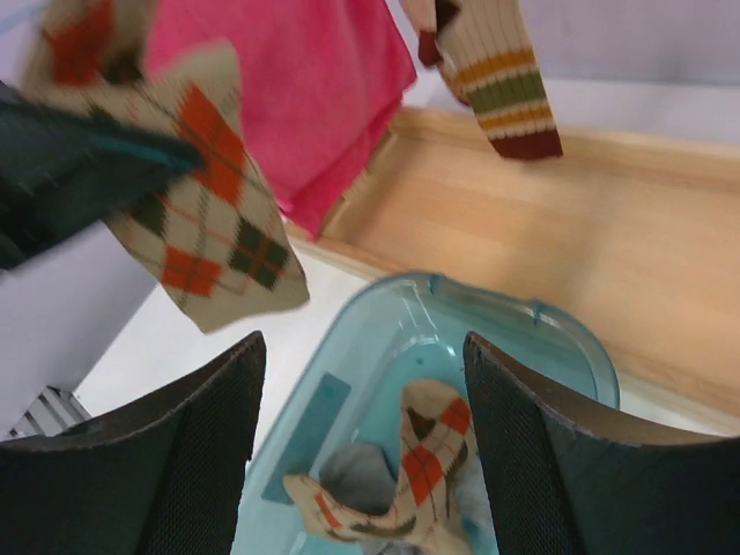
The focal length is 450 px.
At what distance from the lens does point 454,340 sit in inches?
18.39

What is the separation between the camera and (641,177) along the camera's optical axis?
0.47 m

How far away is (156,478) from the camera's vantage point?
0.237 feet

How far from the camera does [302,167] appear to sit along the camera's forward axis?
52.7 centimetres

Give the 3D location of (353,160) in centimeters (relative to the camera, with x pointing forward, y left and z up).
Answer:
(58.6, 1.9, 15.3)

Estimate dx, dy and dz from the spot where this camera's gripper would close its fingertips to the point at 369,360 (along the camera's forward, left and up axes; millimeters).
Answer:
(331, -3, -66)

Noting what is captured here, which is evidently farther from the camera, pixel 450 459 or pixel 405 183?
pixel 405 183

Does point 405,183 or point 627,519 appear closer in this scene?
point 627,519

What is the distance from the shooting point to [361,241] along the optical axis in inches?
22.97

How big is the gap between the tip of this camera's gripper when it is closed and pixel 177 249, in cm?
12.2

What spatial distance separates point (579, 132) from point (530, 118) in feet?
0.26

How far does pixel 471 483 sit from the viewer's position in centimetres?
37.0

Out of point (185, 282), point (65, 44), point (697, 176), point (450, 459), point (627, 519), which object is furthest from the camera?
point (697, 176)

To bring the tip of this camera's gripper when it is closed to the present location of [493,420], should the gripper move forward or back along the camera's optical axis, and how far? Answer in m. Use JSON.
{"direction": "back", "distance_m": 0.037}

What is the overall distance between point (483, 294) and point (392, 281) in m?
0.09

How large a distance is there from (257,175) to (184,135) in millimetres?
36

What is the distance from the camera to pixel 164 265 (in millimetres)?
225

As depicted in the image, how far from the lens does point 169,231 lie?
0.704 ft

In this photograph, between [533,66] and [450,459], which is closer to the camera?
[450,459]

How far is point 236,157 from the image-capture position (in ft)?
0.69

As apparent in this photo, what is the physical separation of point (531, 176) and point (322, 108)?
25.5 centimetres

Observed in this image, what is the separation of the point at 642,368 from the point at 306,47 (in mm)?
430

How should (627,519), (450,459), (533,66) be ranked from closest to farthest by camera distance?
(627,519) → (450,459) → (533,66)

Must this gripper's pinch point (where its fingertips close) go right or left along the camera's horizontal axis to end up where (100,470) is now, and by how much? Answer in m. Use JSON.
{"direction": "left", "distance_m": 0.032}

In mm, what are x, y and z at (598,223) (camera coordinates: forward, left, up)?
(465, -238, 57)

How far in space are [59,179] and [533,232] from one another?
43.5 centimetres

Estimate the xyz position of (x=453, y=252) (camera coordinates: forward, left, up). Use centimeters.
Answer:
(51.9, -9.8, 3.0)
